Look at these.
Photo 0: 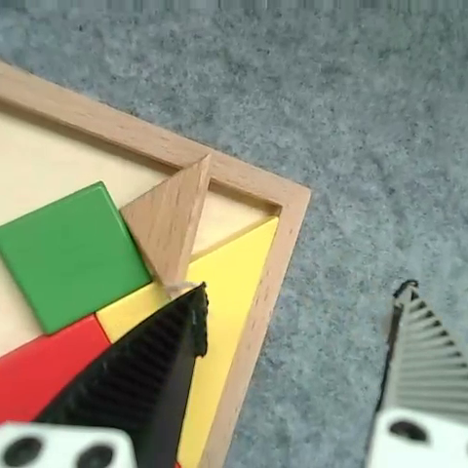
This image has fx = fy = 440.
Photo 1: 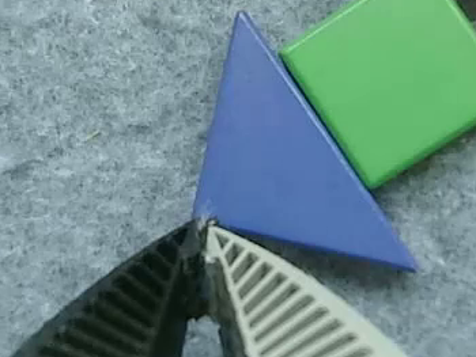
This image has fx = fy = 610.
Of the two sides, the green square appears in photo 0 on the left.
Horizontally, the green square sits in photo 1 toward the right.
